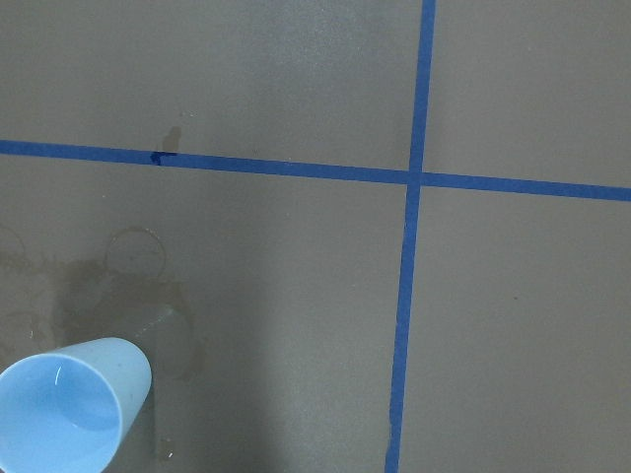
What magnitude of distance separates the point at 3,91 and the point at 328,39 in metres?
0.236

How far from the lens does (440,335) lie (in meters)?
0.339

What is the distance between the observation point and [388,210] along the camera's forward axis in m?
0.334

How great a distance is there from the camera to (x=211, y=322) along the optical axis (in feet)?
1.091

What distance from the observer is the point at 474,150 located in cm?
33.6

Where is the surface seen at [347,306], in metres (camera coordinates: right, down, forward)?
(0.023, 0.053, 0.335)

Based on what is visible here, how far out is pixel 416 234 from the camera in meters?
0.336

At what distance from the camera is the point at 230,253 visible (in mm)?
332

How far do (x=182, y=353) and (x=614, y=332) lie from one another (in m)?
0.324

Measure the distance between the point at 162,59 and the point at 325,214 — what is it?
0.531 feet

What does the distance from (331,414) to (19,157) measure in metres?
0.294

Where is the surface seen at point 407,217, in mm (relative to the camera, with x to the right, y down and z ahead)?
(68, -13, 335)

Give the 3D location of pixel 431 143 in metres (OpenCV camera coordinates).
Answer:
(0.085, -0.067, 0.335)

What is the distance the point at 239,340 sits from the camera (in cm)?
33.4

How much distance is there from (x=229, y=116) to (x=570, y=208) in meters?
0.261

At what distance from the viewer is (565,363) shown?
0.343 m

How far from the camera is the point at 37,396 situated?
0.963ft

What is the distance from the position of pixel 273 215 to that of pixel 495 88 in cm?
18.9
